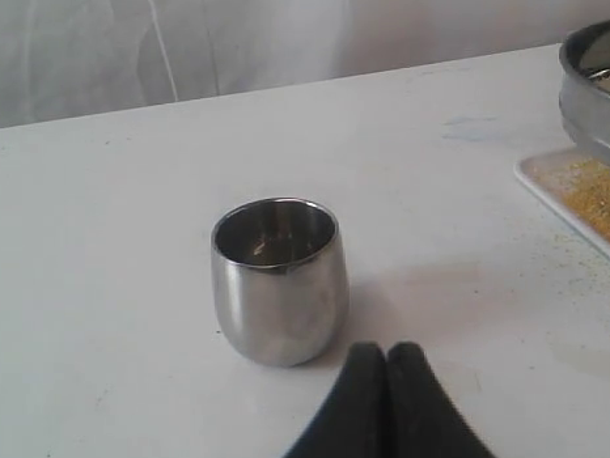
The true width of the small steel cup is 70 millimetres.
